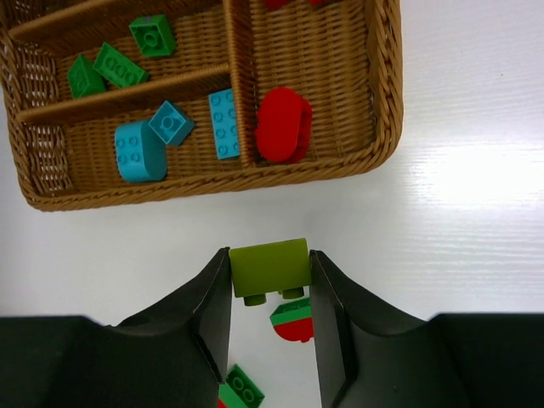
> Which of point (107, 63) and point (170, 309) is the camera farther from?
Point (107, 63)
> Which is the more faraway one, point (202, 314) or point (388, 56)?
Point (388, 56)
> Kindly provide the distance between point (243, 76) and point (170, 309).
249 millimeters
